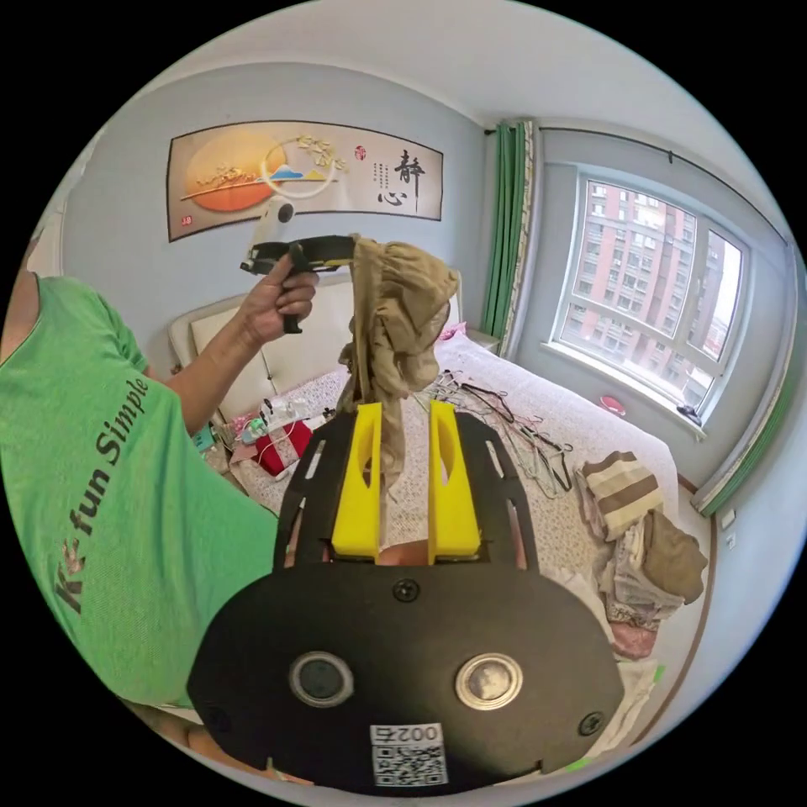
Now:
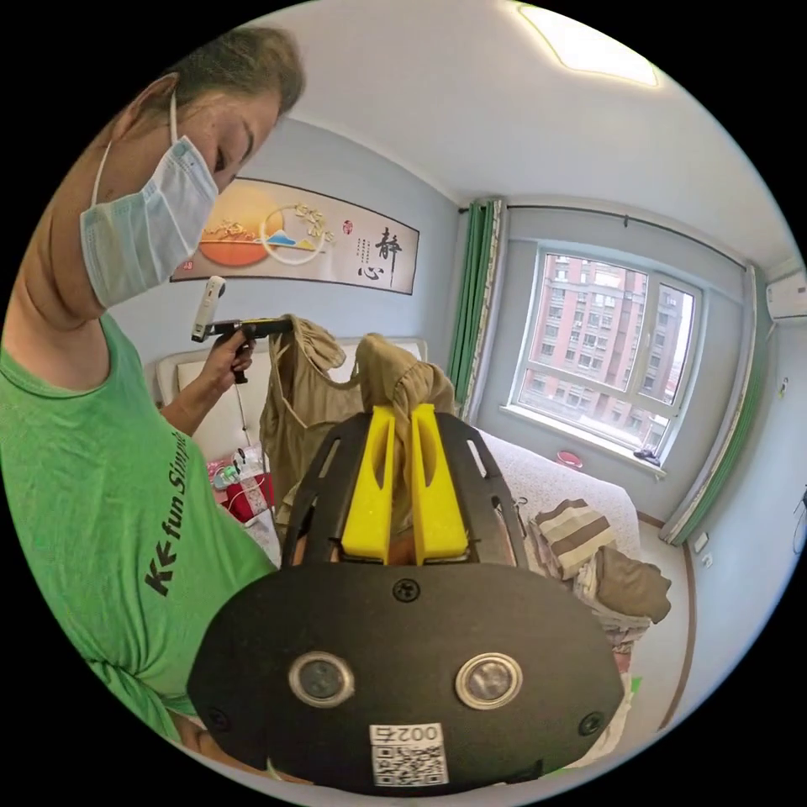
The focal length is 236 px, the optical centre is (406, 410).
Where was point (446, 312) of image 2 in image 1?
[479, 239]
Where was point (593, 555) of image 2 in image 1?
[640, 517]
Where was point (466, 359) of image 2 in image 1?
[504, 290]
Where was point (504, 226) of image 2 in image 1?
[538, 148]
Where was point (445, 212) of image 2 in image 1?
[470, 133]
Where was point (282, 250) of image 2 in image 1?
[288, 185]
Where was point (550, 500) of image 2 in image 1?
[596, 450]
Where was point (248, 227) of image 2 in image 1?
[247, 168]
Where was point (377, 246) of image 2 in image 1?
[397, 170]
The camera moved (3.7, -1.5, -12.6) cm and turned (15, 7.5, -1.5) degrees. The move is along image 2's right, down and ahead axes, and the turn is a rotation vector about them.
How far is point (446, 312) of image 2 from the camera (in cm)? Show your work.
Same point in image 1: (479, 239)
Lens distortion: too large to triangulate
Estimated depth ≈ 276.6 cm
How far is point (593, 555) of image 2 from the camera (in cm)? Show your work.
Same point in image 1: (640, 517)
Lens distortion: too large to triangulate
Estimated depth ≈ 67.0 cm
